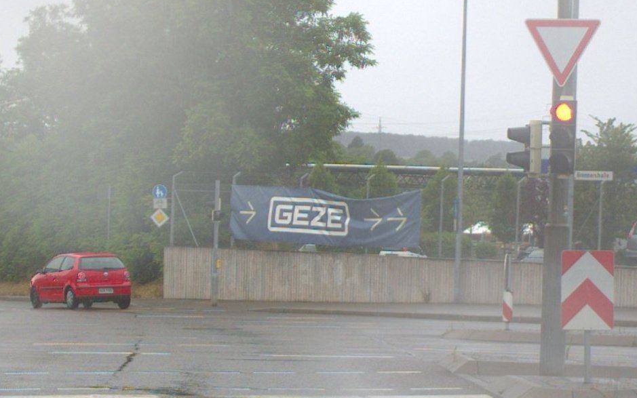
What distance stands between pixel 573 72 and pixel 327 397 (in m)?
5.31

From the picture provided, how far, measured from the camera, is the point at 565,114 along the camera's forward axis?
21964 millimetres

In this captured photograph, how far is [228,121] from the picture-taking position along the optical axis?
67.6 metres

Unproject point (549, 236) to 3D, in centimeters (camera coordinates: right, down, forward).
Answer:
(218, 36, 2199)

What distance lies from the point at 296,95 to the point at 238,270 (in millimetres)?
9451

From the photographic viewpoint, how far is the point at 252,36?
2683 inches

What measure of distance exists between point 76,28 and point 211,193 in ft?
45.3

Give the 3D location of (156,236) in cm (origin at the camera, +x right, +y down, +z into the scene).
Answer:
(-497, 115, 7104)

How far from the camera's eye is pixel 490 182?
72.5ft

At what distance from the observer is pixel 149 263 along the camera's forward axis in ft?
238

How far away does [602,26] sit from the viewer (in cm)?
2547

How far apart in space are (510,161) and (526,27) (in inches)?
156

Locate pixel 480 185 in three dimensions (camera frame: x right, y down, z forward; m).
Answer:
(1.79, -0.15, 25.71)

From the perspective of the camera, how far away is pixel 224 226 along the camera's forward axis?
68099 mm

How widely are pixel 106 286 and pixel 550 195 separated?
113 ft

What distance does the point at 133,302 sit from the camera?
59447 mm

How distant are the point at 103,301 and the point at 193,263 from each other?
7623 mm

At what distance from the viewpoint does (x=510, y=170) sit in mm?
22030
